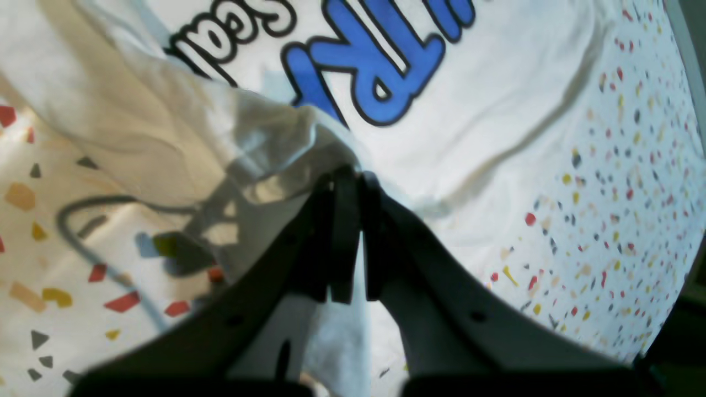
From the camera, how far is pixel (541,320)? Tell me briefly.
Pixel (541,320) sits 0.306 m from the camera.
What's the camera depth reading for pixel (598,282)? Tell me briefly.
The distance between the lens and pixel (598,282) is 0.339 m.
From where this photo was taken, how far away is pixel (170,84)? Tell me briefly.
From where the picture was taken, pixel (170,84) is about 0.123 m away.
